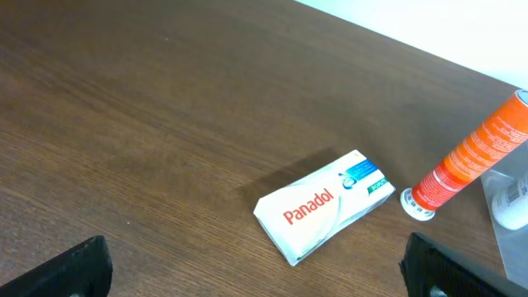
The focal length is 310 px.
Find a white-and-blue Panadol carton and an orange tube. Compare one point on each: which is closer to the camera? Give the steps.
White-and-blue Panadol carton: pixel (306, 212), depth ≈ 23.1 cm
Orange tube: pixel (526, 111), depth ≈ 19.7 cm
Compare the depths: 19.7 < 23.1
Answer: orange tube
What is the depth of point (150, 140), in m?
0.277
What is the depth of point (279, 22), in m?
0.496
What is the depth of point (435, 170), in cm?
26.4
